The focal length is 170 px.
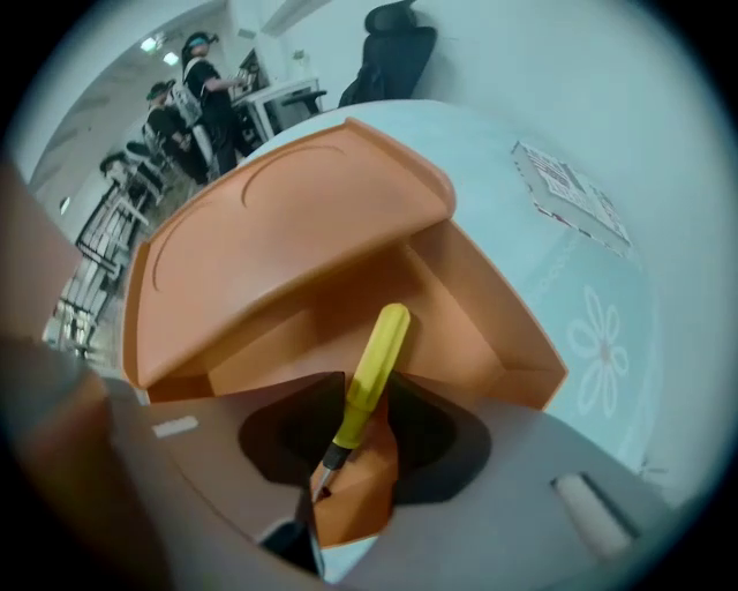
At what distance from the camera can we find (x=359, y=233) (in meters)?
0.087

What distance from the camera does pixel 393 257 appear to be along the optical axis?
16.4 centimetres

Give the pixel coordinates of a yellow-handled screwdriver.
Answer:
[371, 375]

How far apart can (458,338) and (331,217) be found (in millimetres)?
134

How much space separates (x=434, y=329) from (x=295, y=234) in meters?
0.125

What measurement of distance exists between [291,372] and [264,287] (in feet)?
0.307

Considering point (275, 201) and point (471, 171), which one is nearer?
point (275, 201)

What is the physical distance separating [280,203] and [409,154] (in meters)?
0.089

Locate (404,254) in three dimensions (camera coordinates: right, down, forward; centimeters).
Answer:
(3.3, -3.6, 16.4)

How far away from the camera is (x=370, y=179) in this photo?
0.331ft

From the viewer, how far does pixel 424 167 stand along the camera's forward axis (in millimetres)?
89

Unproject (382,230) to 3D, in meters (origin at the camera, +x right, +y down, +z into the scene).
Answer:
(0.007, -0.032, 0.087)

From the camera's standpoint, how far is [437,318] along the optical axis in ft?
0.470

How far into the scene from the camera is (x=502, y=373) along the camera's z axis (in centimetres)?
12.2

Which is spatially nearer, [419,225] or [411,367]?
[419,225]

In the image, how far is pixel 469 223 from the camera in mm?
177

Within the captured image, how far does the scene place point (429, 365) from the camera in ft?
0.430

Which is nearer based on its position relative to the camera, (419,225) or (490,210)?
(419,225)
